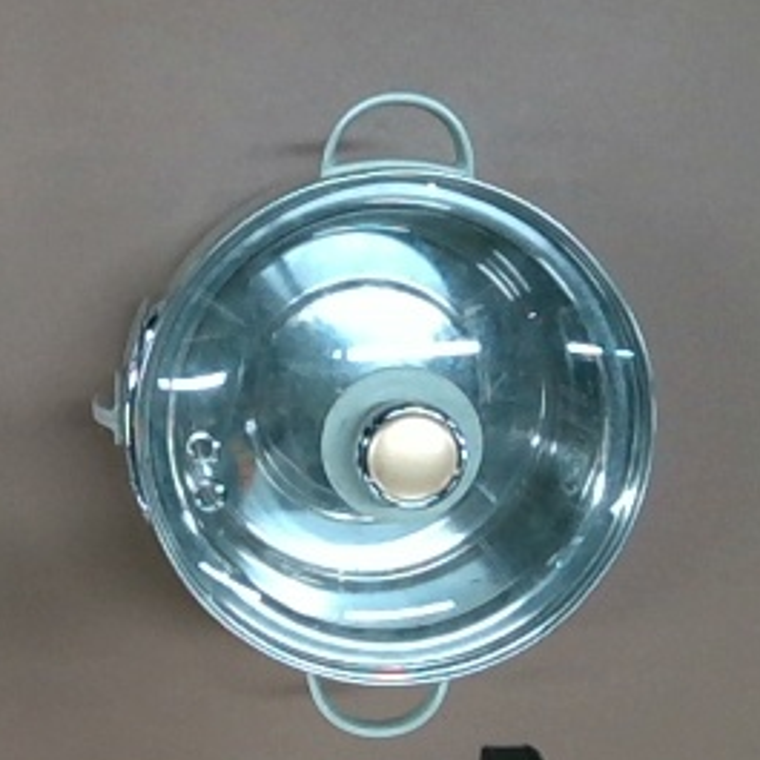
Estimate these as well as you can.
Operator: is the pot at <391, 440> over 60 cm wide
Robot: No
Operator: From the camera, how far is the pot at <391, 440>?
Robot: 18.1 in
